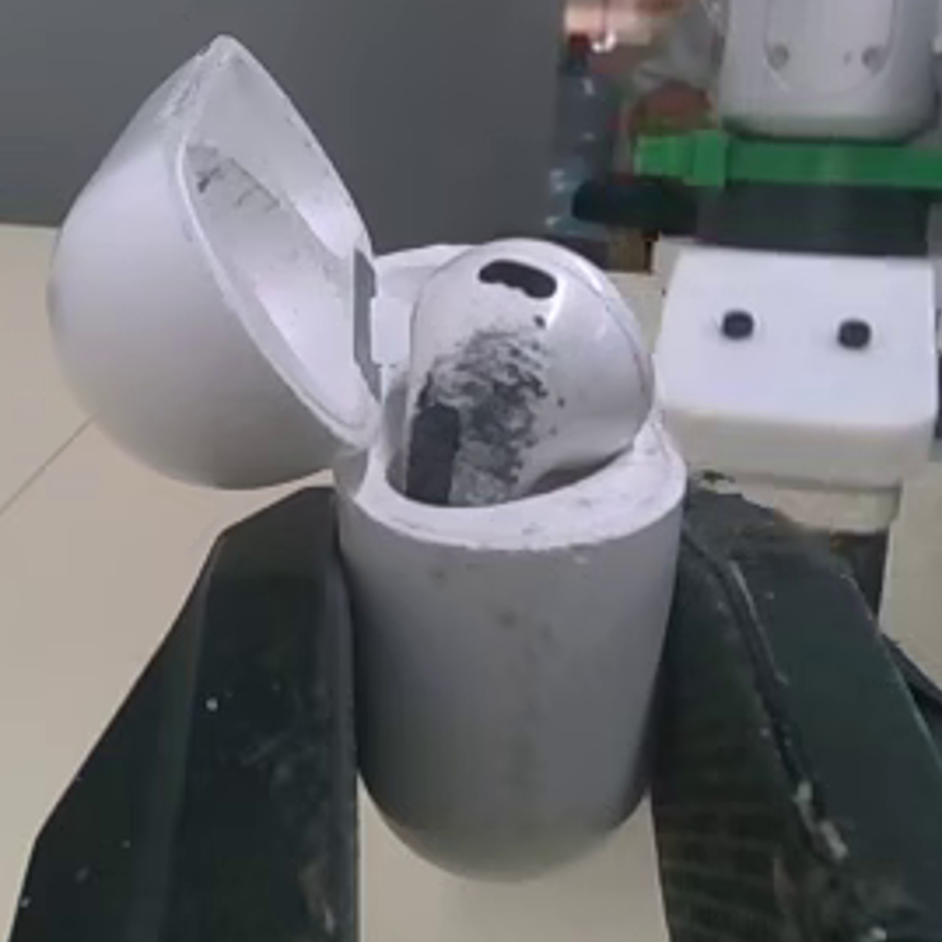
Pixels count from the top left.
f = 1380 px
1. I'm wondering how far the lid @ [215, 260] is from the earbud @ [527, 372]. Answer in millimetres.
18 millimetres
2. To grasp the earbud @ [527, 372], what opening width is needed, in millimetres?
14 millimetres
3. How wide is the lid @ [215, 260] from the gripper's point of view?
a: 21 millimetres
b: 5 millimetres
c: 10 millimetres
a
